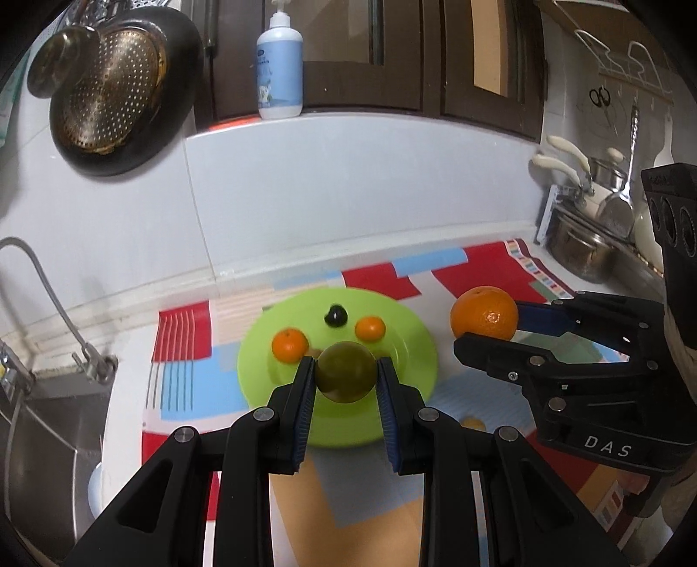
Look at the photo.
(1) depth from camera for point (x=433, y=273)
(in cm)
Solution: 43.1 cm
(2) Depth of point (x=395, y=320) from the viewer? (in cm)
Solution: 32.7 cm
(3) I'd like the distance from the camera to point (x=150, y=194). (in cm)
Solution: 25.6 cm
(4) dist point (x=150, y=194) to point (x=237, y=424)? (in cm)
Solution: 33.0 cm
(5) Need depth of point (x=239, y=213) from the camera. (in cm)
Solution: 32.2 cm
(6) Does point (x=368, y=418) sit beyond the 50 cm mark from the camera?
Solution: nope
